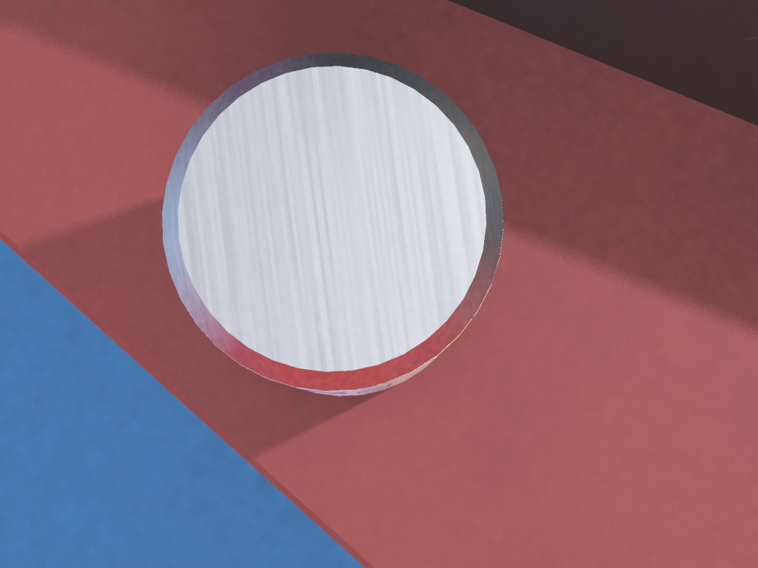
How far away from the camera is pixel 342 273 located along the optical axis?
302 millimetres

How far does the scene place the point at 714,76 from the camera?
1.275 ft

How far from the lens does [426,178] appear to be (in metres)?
0.30

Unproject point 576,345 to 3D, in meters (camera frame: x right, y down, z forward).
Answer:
(0.057, 0.018, 0.410)

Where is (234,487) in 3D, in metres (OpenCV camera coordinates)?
(-0.122, 0.172, 1.198)

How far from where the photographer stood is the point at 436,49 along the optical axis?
16.46 inches

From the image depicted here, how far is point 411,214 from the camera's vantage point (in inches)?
11.93

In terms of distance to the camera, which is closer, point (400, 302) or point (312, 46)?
point (400, 302)

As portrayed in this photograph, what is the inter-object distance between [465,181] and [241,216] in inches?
1.91

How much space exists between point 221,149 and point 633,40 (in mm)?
137

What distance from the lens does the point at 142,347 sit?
0.41m

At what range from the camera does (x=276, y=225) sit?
30.3cm

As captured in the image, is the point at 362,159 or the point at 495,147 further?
the point at 495,147

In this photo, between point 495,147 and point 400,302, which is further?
point 495,147

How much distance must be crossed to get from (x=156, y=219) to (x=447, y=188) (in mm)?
136

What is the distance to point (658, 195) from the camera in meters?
0.41
